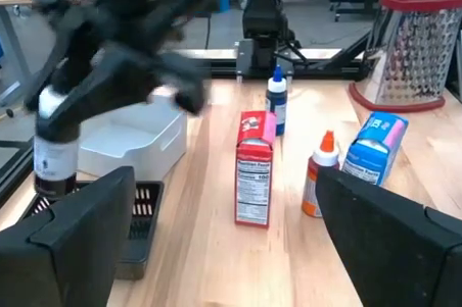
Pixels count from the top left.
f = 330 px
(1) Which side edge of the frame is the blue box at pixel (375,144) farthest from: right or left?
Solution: left
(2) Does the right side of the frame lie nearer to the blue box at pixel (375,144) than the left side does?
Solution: yes
